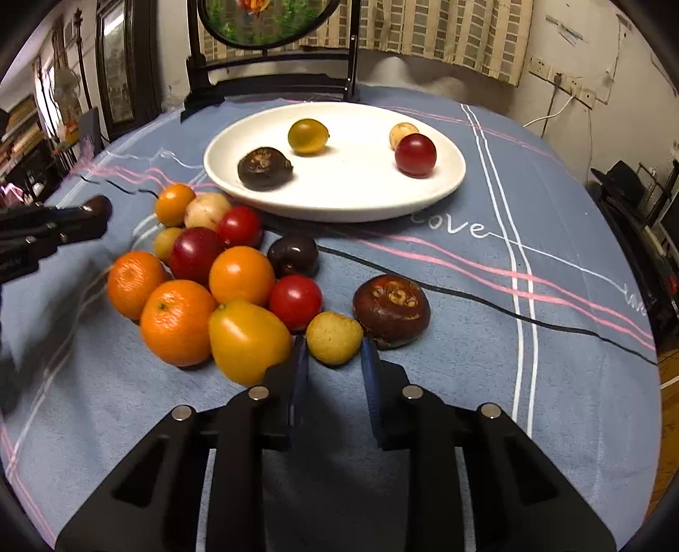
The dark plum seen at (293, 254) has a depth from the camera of 14.8 cm.
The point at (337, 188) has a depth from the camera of 21.6 cm.
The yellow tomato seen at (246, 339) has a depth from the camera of 9.9 cm.
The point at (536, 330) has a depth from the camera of 13.1 cm.
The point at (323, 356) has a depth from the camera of 11.5 cm.
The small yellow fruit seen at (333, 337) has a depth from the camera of 11.3 cm.
